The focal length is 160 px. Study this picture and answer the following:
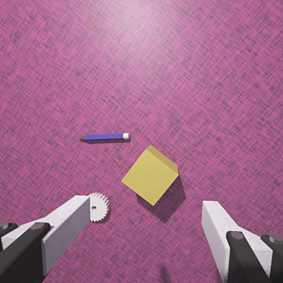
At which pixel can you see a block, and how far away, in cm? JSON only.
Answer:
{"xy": [151, 175], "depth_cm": 21.0}

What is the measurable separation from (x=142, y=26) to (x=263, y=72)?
0.199 m

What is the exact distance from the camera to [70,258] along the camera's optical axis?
307 mm

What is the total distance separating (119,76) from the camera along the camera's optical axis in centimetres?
26.0

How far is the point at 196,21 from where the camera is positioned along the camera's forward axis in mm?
232

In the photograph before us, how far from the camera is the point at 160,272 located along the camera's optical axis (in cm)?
27.9

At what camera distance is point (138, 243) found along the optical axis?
0.922 ft

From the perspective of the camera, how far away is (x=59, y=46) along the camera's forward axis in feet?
0.898

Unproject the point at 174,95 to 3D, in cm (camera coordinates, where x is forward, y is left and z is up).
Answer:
(24.8, -5.3, 7.3)

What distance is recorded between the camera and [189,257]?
0.877 ft

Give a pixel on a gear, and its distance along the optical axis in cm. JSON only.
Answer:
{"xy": [100, 205], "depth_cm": 27.3}

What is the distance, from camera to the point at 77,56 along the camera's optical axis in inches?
10.63

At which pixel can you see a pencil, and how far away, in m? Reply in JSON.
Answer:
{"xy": [105, 137], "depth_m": 0.264}

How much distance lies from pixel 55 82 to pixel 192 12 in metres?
0.242

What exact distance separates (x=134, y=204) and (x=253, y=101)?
255mm

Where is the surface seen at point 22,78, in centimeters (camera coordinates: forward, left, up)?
(29.0, 19.1, 10.4)

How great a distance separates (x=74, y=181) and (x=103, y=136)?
9.6cm
